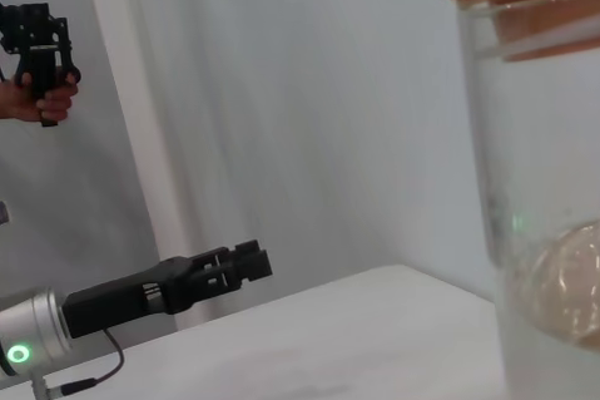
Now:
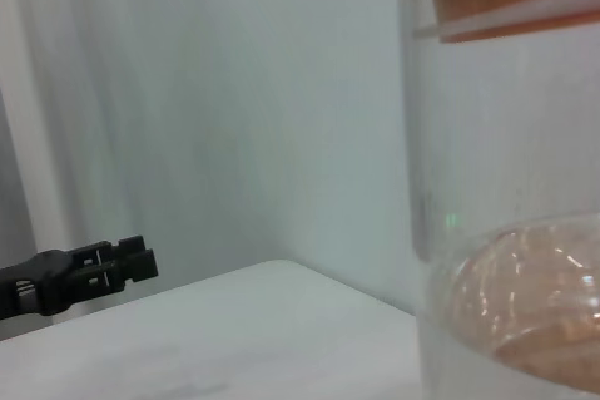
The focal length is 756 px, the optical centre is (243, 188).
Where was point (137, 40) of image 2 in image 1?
[245, 56]
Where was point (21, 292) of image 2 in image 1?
[149, 296]
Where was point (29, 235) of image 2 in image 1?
[153, 245]
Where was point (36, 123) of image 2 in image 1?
[156, 140]
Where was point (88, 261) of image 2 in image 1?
[207, 265]
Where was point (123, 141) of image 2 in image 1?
[236, 153]
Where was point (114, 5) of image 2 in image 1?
[222, 24]
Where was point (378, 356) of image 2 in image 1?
[494, 356]
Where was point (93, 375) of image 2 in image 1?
[216, 376]
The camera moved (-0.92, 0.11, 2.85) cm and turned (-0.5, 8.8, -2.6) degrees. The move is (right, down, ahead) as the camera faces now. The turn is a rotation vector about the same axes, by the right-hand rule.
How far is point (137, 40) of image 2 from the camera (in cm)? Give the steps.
Same point in image 1: (245, 56)
Lens distortion: small
Without the rotation = (245, 56) rotated by (0.5, -8.8, 2.6) degrees = (134, 45)
Disparity in y = 45 - 40 = 5 px, too small to triangulate
Depth ≈ 102.4 cm
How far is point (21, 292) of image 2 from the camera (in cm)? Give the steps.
Same point in image 1: (149, 296)
Lens distortion: small
Without the rotation = (149, 296) rotated by (0.5, -8.8, 2.6) degrees = (23, 285)
Disparity in y = 285 - 292 = -7 px, too small to triangulate
Depth ≈ 44.4 cm
